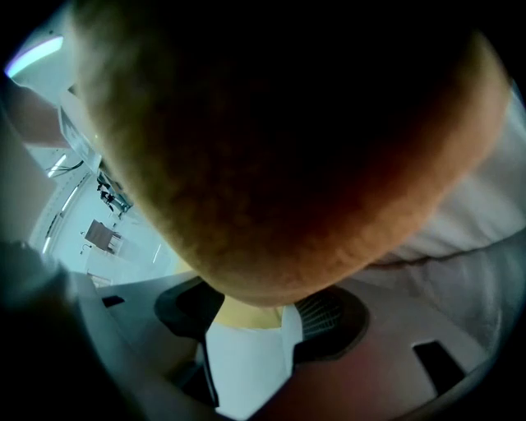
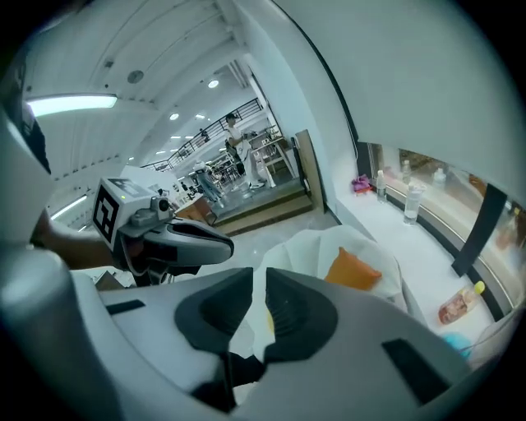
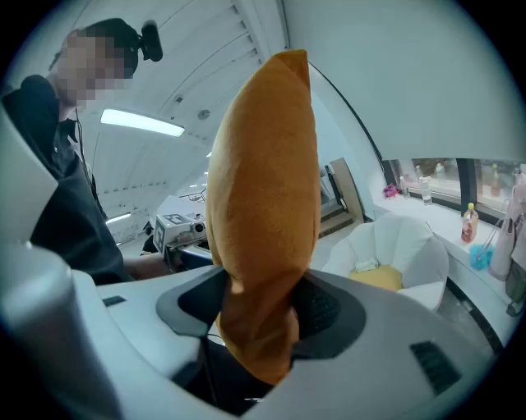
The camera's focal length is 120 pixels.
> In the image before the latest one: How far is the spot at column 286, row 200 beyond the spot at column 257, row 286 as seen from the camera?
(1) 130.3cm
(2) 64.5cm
1
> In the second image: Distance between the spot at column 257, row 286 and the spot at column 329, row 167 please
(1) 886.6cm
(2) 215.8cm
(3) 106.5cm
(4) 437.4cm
3
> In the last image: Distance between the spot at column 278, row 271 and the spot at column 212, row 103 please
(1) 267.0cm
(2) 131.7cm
1
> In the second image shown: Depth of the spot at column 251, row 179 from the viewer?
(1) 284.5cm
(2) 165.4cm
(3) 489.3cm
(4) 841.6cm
1
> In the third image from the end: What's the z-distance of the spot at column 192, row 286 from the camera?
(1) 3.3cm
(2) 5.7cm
2
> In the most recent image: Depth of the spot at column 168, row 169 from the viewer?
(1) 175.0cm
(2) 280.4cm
2
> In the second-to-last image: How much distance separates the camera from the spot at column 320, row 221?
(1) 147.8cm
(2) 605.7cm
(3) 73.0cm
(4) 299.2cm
1
